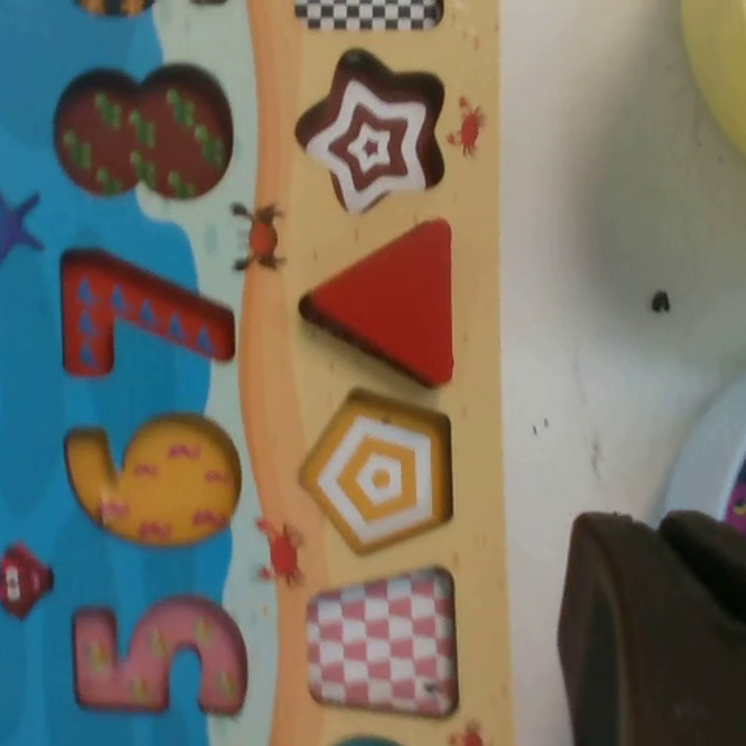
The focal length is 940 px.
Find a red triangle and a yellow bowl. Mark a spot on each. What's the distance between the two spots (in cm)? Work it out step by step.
Red triangle: at (389, 303), depth ≈ 20.5 cm
Yellow bowl: at (740, 84), depth ≈ 19.0 cm
Offset across the image ≈ 8.0 cm
Depth offset = 20.5 − 19.0 = 1.5 cm
Distance = √(offset across the image² + depth offset²) = √(8.0² + 1.5²) = 8.1 cm
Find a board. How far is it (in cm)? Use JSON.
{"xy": [149, 325], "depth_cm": 21.0}
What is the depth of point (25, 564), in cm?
21.1
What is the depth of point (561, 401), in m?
0.221
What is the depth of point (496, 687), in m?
0.220
